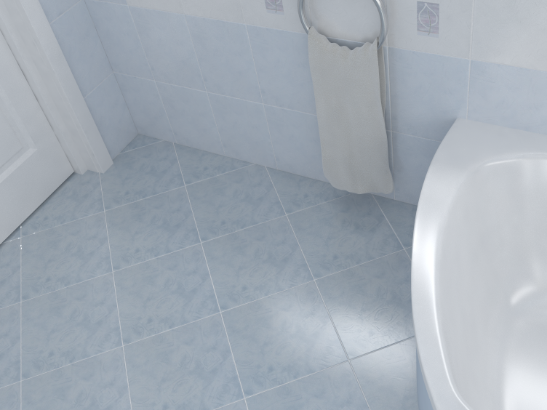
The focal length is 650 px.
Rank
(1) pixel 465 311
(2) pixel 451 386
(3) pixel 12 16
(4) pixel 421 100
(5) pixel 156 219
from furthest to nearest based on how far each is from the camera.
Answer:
(5) pixel 156 219, (3) pixel 12 16, (4) pixel 421 100, (1) pixel 465 311, (2) pixel 451 386

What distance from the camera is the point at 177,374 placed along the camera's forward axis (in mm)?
2034

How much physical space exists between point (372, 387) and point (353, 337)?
0.18 meters

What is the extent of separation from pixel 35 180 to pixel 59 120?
0.86 feet

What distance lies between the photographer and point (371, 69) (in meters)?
1.93

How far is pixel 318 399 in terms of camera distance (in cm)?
189

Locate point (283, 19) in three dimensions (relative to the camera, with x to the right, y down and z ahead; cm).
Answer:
(3, -59, 206)

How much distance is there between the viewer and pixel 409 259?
7.18 ft

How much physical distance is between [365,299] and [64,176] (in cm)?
142

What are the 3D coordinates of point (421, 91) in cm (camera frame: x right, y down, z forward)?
(46, -35, 198)

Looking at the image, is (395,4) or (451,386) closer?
(451,386)

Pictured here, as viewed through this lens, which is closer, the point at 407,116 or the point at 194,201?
the point at 407,116

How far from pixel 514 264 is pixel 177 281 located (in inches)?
44.6

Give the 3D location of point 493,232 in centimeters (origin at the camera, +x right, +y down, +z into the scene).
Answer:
(66, 8, 190)

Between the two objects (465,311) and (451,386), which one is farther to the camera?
(465,311)

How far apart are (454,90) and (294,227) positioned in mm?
788

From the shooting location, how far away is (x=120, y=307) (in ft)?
7.41

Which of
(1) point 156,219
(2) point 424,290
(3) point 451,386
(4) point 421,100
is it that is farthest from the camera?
(1) point 156,219

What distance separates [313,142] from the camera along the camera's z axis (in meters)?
2.40

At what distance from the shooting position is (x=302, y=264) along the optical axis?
225 centimetres

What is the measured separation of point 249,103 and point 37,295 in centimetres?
103

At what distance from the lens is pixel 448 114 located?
6.52ft

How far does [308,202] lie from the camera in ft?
8.07
